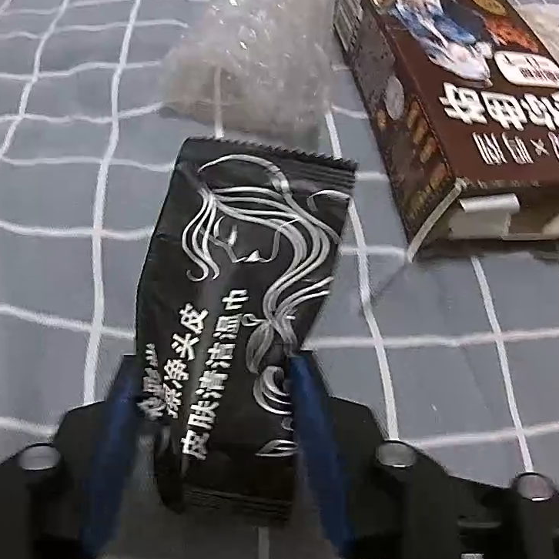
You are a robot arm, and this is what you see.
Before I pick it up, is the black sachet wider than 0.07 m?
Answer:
no
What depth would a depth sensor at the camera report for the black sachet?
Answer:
0.124 m
